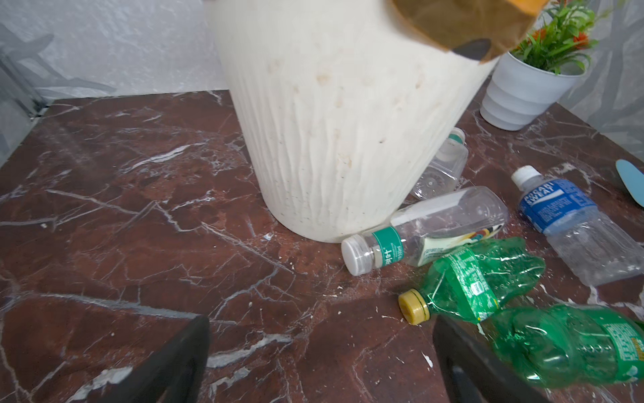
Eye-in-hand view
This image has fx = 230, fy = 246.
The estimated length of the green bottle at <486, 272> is 150 mm.
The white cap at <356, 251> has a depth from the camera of 240 mm.
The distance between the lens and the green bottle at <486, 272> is 245 mm.
